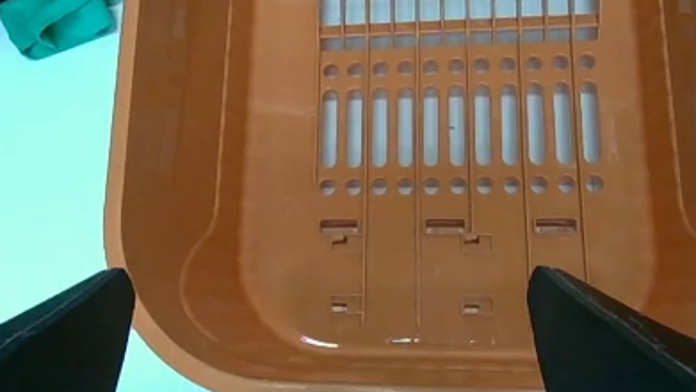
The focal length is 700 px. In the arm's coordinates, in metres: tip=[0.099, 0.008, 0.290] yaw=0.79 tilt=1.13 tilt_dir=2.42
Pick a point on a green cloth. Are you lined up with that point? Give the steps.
Green cloth: pixel (59, 11)
Where the gripper would land if lowered straight down: (392, 344)
Error right in the picture ≈ -0.228 m
Error up in the picture ≈ 0.230 m
Picture right, in the arm's axes = (cos(yaw), sin(yaw)) = (cos(0.79), sin(0.79)) = (0.704, 0.710)
Picture up, in the arm's axes = (-sin(yaw), cos(yaw)) = (-0.710, 0.704)
Move = error right * picture right + error up * picture up = -0.228 * (0.704, 0.710) + 0.230 * (-0.710, 0.704) = (-0.324, 0.000) m
Goal = tip + move = (0.099, 0.008) + (-0.324, 0.000) = (-0.225, 0.008) m
Length of the move = sqrt((-0.324)^2 + 0.000^2) = 0.324 m
Lined up (within 0.02 m)? 0.324 >= 0.02, so no
